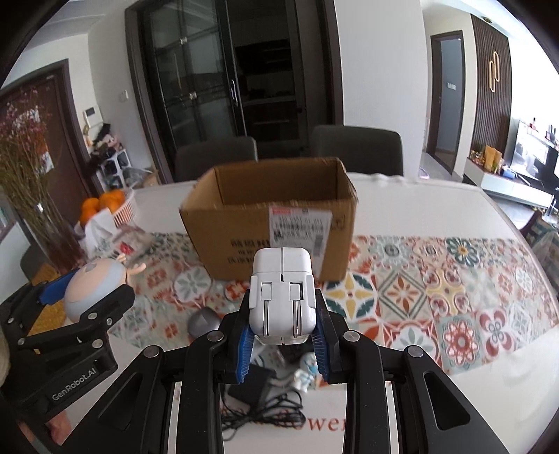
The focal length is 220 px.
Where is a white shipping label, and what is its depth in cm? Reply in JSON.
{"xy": [293, 227], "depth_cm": 27.8}
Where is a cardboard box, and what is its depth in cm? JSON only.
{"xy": [251, 212], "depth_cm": 26.2}
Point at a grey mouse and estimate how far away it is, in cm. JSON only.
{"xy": [204, 320], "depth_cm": 28.1}
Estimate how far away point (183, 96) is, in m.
1.289
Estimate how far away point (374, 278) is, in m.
0.339
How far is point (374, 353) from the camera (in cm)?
6.3
